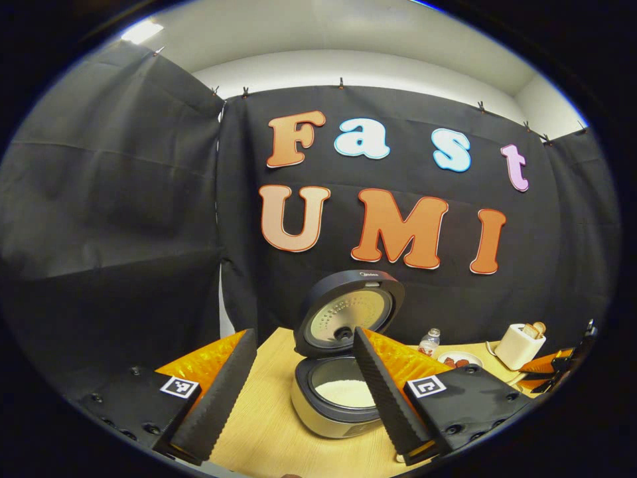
sensor-to-bottle located at (428, 342) distance (cm) ... 52
the plate located at (458, 356) depth (from camera) (cm) ... 57
sensor-to-point at (245, 229) distance (cm) ... 94
the point at (434, 308) depth value (cm) ... 75
the point at (300, 115) distance to camera (cm) ... 83
extra camera distance the point at (233, 133) compared to the point at (390, 162) (cm) ... 13
the plate located at (458, 356) to the bottle located at (428, 342) straight line (cm) ... 27
the point at (341, 153) depth estimate (cm) ... 80
